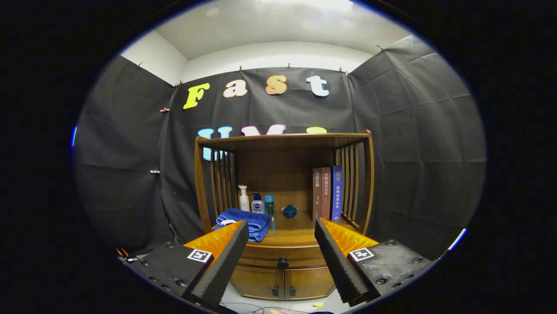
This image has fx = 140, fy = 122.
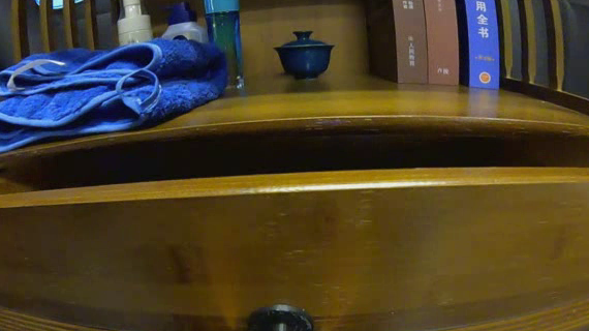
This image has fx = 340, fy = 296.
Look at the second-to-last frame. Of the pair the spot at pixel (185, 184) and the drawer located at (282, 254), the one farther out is the spot at pixel (185, 184).
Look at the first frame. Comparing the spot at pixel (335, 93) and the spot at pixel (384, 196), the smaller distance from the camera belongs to the spot at pixel (384, 196).
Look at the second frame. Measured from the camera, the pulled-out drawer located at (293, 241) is 11 cm away.
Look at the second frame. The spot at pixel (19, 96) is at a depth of 19 cm.
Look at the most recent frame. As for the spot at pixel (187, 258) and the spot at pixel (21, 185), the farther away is the spot at pixel (21, 185).
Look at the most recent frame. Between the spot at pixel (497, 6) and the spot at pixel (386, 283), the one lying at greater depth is the spot at pixel (497, 6).
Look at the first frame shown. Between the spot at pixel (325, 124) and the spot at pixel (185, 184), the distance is 136 cm.
